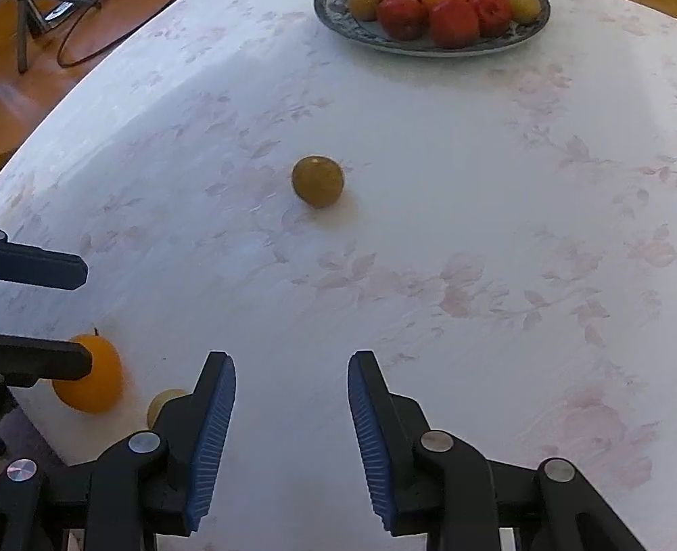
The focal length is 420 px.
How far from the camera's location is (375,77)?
0.235m

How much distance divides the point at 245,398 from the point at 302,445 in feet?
0.100

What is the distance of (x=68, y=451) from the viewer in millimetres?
158

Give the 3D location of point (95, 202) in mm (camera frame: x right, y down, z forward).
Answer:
(-153, -46, 229)

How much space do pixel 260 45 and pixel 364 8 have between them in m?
0.084

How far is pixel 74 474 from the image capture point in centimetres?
6.7

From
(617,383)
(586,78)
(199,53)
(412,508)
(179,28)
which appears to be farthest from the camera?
(179,28)

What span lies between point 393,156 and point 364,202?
1.26 inches

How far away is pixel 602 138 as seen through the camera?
0.620ft

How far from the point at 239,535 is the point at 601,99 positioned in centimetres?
29.3

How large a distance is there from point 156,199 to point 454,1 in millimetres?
216

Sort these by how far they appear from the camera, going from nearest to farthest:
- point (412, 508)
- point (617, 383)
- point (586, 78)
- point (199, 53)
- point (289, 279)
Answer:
1. point (412, 508)
2. point (617, 383)
3. point (289, 279)
4. point (586, 78)
5. point (199, 53)

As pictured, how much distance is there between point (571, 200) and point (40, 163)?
1.205ft

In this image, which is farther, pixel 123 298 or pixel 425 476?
pixel 123 298

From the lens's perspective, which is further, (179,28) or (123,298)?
(179,28)

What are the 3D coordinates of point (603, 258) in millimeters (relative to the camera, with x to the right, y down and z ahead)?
(120, -6, 161)

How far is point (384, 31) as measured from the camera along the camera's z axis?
0.250 meters

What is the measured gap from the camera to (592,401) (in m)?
0.136

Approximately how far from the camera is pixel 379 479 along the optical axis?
80 mm

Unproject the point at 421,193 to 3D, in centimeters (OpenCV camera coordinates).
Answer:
(4.0, -3.8, 19.3)

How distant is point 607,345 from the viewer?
144 mm

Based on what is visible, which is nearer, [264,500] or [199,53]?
[264,500]

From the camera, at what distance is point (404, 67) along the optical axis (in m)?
0.236
